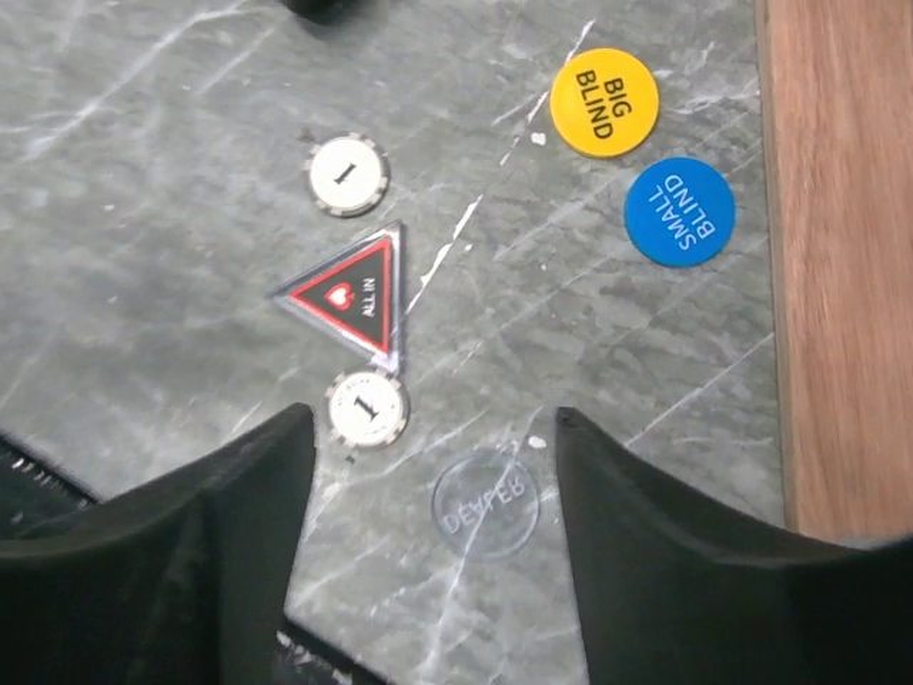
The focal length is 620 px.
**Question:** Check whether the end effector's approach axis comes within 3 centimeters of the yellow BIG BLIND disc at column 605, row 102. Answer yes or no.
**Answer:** no

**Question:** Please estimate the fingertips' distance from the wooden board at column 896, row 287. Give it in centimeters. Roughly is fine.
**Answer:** 24 centimeters

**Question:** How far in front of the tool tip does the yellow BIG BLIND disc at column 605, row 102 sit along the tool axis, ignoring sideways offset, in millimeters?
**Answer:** 186 millimeters

